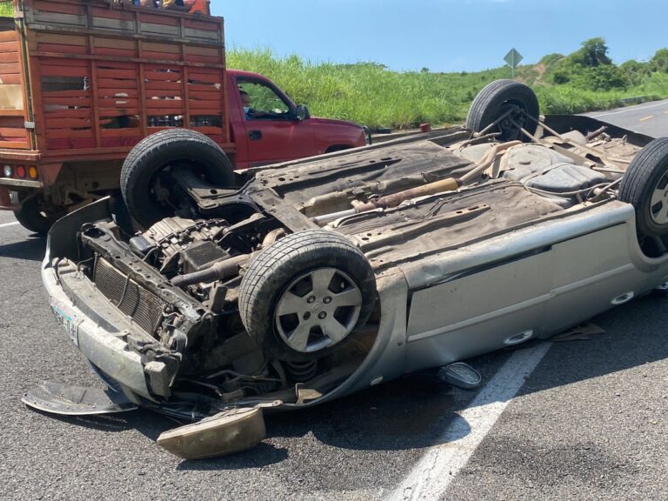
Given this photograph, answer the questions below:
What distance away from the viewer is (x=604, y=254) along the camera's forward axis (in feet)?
15.2

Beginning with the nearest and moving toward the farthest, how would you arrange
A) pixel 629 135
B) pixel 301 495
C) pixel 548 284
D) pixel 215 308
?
pixel 301 495 → pixel 215 308 → pixel 548 284 → pixel 629 135

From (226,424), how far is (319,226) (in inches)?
67.7

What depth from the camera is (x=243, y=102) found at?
8.92 m

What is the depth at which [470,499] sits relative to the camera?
3055mm

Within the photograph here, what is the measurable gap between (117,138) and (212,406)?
4605 mm

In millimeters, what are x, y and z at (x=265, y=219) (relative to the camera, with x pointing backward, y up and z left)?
(-4778, 204, 450)

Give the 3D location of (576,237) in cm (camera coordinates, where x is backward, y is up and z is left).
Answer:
(-443, 8, -152)

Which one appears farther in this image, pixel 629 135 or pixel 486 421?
pixel 629 135

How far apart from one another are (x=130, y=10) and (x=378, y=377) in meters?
5.23

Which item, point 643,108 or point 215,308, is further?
point 643,108

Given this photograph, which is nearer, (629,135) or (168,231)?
(168,231)

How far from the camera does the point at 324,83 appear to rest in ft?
71.2

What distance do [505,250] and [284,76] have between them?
1824 centimetres

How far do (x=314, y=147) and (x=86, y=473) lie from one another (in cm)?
654

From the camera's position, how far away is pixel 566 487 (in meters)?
3.13

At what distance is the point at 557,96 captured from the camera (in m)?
37.4

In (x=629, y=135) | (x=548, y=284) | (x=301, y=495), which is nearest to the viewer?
(x=301, y=495)

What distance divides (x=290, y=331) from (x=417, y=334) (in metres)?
0.74

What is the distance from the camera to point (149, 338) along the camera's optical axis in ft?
12.1

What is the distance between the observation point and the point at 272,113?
9159mm

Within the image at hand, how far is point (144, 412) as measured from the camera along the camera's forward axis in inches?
153

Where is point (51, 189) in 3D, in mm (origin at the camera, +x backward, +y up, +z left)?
(-7190, 602, 2764)
